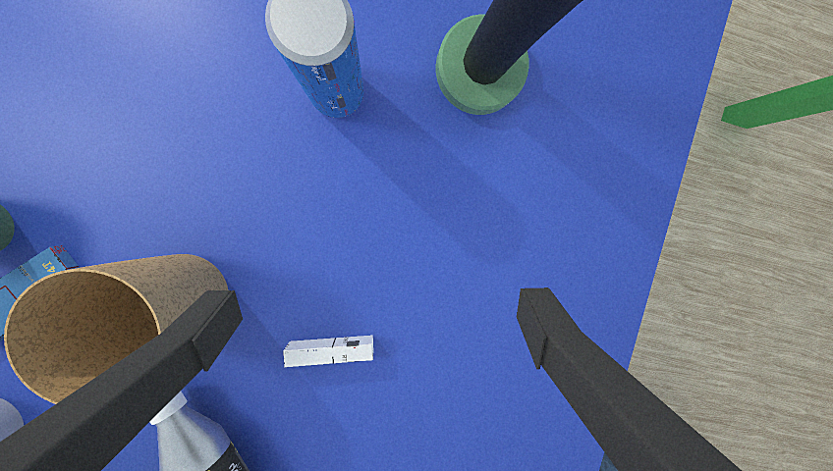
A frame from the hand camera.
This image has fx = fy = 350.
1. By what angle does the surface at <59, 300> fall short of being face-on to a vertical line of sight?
88 deg
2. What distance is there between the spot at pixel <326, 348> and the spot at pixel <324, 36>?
26.3 centimeters
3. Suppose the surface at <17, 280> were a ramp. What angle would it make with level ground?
0 deg
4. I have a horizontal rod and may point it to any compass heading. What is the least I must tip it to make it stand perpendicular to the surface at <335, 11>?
90 deg
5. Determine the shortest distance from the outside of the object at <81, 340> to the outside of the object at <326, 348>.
6.8 centimeters
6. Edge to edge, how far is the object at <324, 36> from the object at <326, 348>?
22.1 centimeters
